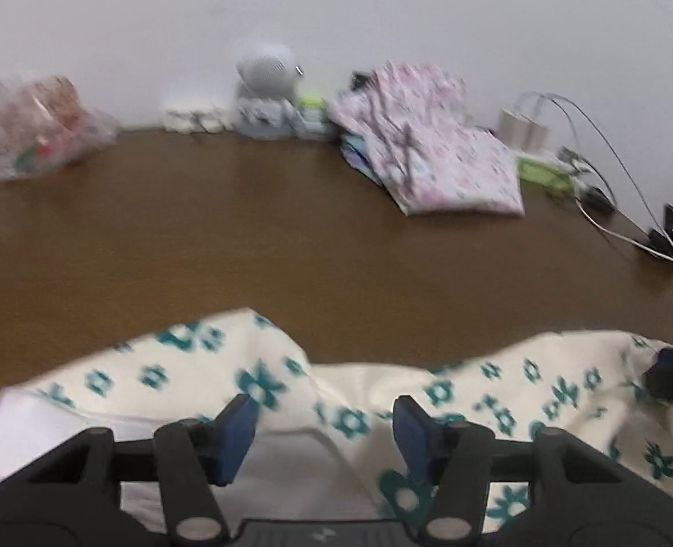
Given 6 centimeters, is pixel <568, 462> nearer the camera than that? No.
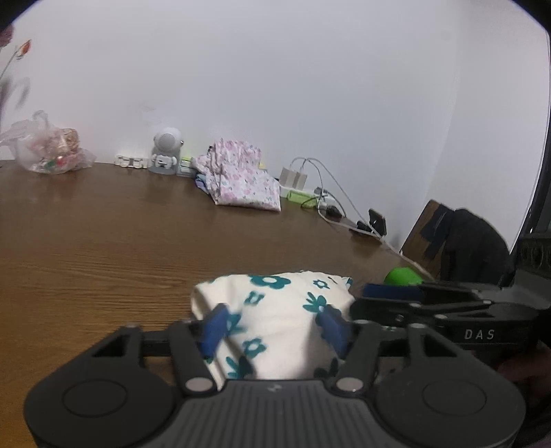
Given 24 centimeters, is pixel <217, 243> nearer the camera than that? No.
